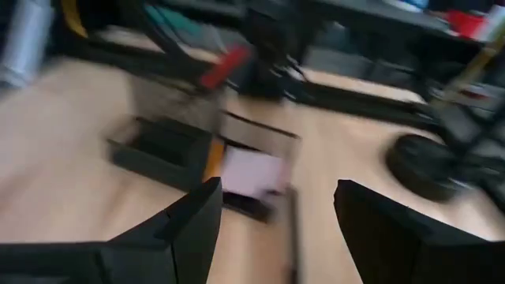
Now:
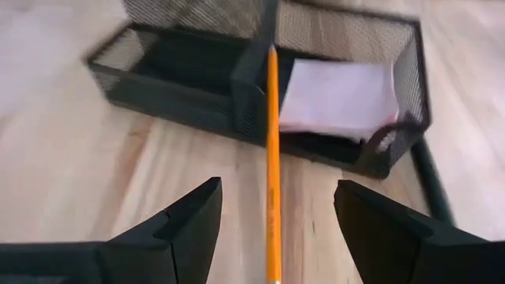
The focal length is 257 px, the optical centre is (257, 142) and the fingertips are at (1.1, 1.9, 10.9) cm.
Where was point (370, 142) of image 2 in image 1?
[269, 200]
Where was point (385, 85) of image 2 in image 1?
[281, 167]
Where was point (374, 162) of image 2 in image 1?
[270, 212]
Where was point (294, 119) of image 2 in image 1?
[227, 183]
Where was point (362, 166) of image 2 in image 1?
[261, 215]
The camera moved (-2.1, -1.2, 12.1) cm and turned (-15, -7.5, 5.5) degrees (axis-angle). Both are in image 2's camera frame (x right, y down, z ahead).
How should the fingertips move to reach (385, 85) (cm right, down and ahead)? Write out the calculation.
Match in image 1: (281, 167)
Lens distortion: small
Without the rotation = (281, 167) rotated by (15, 7.5, -5.5) degrees = (315, 95)
Disparity in x = 315 − 385 = -70 px
Pixels from centre = 315 − 257 = 58 px
Depth = (focal length × move right − pixels from centre × move ahead) / disparity = (257 × (-2.1) − 58 × 12.1) / (-70) = (-539.7 − 701.8) / (-70) = -1241.5 / (-70) = 17.7 cm
Right of the camera = (x − centre x) × depth / focal length = (385 − 257) × 17.7 / 257 = 8.8 cm
Down from the camera = (y − centre y) × depth / focal length = (85 − 142) × 17.7 / 257 = -3.9 cm
From the fingertips = (right, down, depth) − fingertips = (8.8, -3.9, 17.7) − (1.1, 1.9, 10.9) = (7.7, -5.8, 6.8) cm
Between the fingers? no
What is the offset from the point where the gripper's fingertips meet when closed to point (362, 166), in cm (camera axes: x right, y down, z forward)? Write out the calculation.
Match in image 1: (261, 215)
Lens distortion: small
Without the rotation = (261, 215) rotated by (15, 7.5, -5.5) degrees = (298, 144)
Disparity in x = 298 − 362 = -64 px
Pixels from centre = 298 − 257 = 41 px
Depth = (focal length × move right − pixels from centre × move ahead) / disparity = (257 × (-2.1) − 41 × 12.1) / (-64) = (-539.7 − 496.1) / (-64) = -1035.8 / (-64) = 16.2 cm
Right of the camera = (x − centre x) × depth / focal length = (362 − 257) × 16.2 / 257 = 6.6 cm
Down from the camera = (y − centre y) × depth / focal length = (166 − 142) × 16.2 / 257 = 1.5 cm
From the fingertips = (right, down, depth) − fingertips = (6.6, 1.5, 16.2) − (1.1, 1.9, 10.9) = (5.5, -0.4, 5.3) cm
Between the fingers? no
